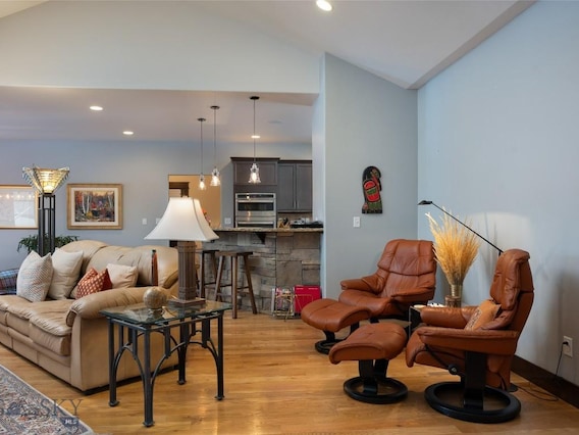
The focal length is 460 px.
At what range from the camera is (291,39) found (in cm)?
504

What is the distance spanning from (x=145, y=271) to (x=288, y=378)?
154cm

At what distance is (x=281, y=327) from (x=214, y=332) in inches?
28.1

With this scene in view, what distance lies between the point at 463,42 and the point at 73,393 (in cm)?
400

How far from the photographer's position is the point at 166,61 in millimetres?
5015

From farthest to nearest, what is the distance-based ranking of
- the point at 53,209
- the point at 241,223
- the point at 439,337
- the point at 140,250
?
1. the point at 241,223
2. the point at 53,209
3. the point at 140,250
4. the point at 439,337

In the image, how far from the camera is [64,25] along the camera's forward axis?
490 cm

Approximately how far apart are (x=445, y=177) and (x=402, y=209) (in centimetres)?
75

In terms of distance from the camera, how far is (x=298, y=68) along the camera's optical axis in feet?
17.0

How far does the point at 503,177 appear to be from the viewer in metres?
3.60

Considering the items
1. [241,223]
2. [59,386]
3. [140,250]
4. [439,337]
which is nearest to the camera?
[439,337]

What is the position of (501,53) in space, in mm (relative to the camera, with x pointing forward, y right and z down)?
(3595, 1660, -1284)

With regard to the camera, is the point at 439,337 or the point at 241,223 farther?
the point at 241,223

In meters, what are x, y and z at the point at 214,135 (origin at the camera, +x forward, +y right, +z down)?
(7.99, -1.32, -1.44)

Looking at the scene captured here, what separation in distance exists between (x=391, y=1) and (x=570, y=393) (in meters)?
3.09

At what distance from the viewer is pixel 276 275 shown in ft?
17.8

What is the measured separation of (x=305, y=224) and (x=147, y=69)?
2443 millimetres

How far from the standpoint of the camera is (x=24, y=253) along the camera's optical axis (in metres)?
8.18

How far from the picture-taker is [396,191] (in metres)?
5.17

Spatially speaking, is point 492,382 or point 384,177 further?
point 384,177

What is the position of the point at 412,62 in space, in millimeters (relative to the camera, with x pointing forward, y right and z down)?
(4507, 1211, -1523)

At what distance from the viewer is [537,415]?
2742 mm
